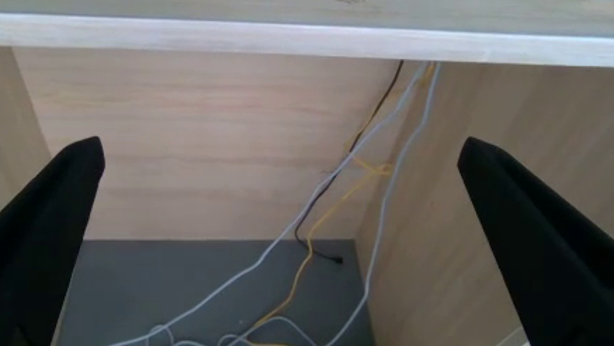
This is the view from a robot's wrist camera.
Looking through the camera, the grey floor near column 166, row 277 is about 1182 mm away.
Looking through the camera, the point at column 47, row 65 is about 799 mm away.
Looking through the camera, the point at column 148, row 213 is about 1152 mm away.
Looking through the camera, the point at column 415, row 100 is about 946 mm away.
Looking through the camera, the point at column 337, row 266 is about 1273 mm away.
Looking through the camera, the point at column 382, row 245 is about 1127 mm away.
